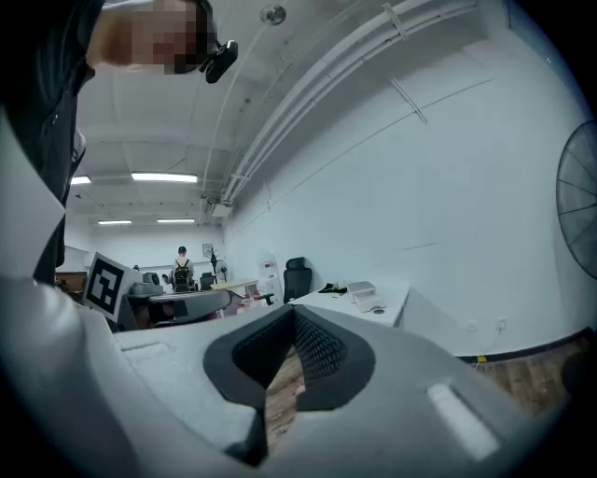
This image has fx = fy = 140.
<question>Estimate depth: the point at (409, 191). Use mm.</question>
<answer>Roughly 945 mm</answer>
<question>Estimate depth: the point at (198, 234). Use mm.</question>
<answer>Roughly 5146 mm</answer>
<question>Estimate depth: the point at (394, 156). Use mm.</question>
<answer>Roughly 1000 mm</answer>
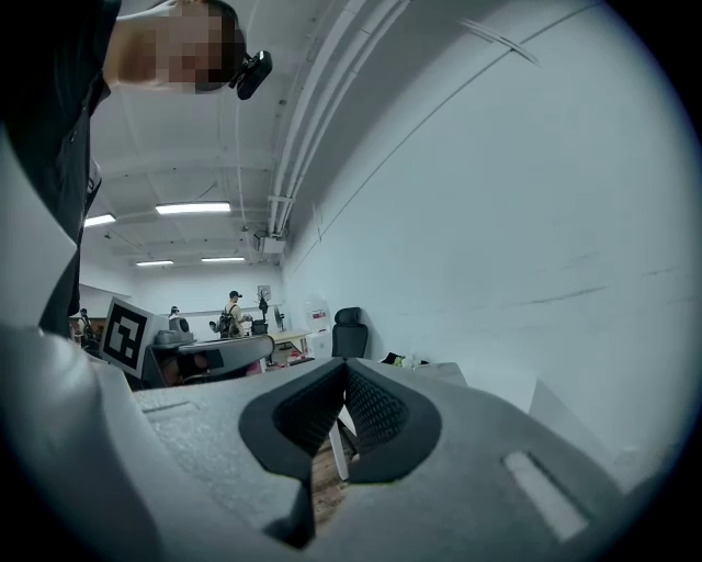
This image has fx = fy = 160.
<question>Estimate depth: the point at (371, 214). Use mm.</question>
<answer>Roughly 1261 mm</answer>
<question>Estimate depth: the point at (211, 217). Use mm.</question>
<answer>Roughly 3059 mm</answer>
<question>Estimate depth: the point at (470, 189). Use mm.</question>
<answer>Roughly 604 mm</answer>
